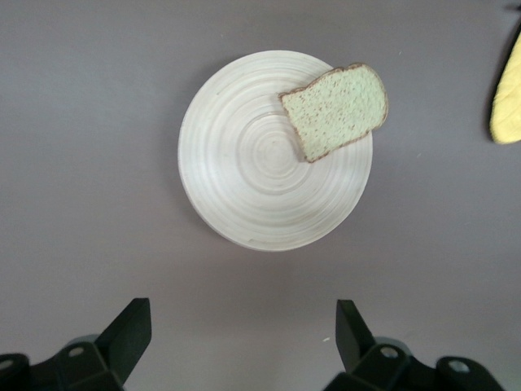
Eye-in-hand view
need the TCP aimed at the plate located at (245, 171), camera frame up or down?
up

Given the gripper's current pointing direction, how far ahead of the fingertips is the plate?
13.7 inches

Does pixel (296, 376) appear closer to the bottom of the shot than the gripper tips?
yes

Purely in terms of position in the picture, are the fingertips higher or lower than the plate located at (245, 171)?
lower

